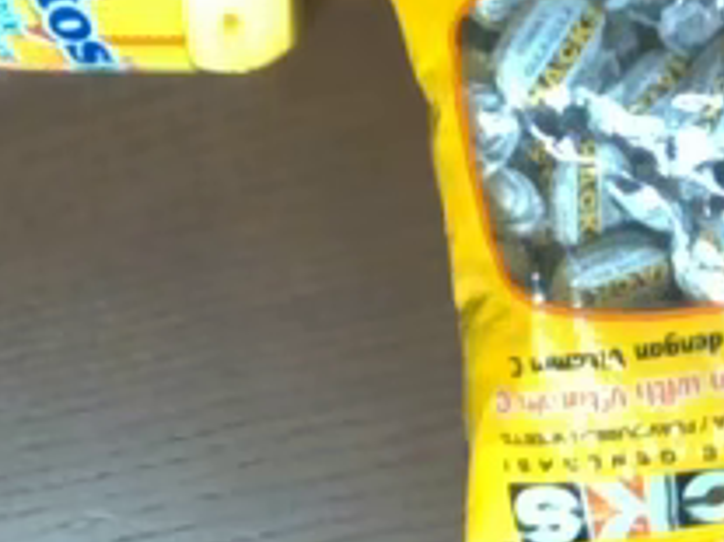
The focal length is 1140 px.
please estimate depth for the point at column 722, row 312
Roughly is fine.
about 233 mm

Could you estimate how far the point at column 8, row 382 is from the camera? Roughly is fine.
about 269 mm

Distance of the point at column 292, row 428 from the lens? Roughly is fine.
about 269 mm

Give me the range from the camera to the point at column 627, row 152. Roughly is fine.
about 235 mm

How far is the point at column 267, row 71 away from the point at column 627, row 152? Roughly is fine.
about 84 mm

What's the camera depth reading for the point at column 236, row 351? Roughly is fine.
about 268 mm

